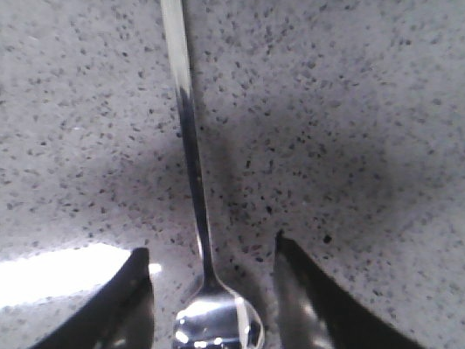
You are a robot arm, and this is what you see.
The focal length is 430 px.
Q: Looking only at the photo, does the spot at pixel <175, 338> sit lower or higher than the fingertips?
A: Lower.
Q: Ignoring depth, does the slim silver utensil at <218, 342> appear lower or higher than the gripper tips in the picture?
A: Lower.
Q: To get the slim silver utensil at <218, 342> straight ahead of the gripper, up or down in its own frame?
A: Down.
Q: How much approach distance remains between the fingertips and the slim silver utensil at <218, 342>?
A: 3.9cm forward.
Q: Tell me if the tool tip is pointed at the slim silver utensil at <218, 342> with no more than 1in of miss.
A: no
